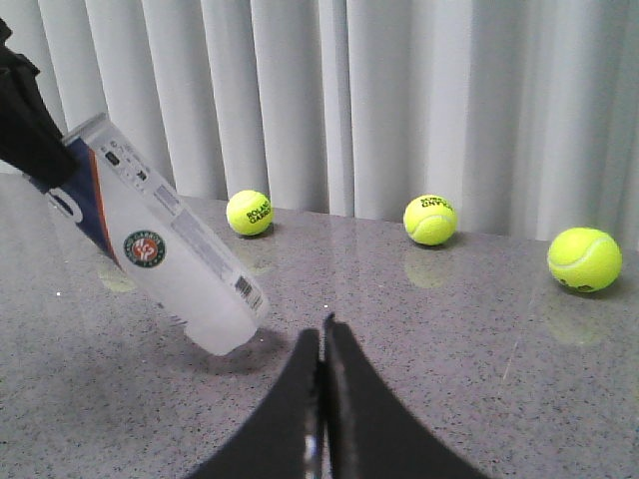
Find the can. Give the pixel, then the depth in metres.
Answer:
(161, 235), 0.369 metres

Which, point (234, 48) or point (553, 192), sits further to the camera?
point (234, 48)

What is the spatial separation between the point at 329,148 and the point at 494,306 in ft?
1.213

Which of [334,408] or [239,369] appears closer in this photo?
[334,408]

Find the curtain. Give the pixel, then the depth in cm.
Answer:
(399, 100), 70.1 cm

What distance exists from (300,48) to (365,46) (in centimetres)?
11.3

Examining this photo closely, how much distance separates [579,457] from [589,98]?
42.5 cm

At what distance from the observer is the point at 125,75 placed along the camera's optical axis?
0.928 metres

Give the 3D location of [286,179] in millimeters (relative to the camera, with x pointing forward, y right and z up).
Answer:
(832, -52, 83)

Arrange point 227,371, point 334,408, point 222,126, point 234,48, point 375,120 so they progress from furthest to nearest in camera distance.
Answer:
1. point 222,126
2. point 234,48
3. point 375,120
4. point 227,371
5. point 334,408

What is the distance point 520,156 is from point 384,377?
404 mm

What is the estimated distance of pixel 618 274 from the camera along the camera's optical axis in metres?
0.512

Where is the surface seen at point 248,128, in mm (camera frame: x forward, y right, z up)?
(832, -116, 169)

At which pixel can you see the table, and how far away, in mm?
(480, 340), 454 mm

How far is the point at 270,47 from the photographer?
744 mm

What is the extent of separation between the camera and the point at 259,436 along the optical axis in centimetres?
7.2

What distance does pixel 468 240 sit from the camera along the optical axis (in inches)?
26.36

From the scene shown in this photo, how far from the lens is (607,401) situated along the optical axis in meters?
0.371

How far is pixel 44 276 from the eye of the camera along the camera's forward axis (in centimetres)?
65.3

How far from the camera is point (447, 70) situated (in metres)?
0.644
